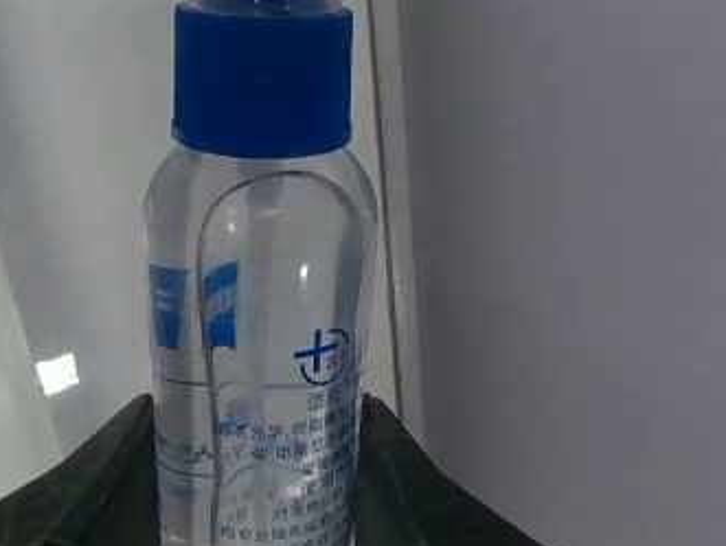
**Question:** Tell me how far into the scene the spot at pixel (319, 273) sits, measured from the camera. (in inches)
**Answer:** Depth: 4.2 inches.

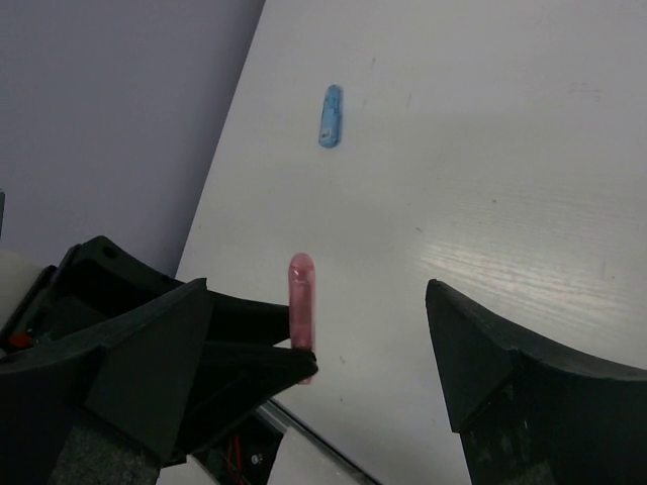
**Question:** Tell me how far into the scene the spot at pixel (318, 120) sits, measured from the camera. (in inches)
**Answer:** Depth: 20.8 inches.

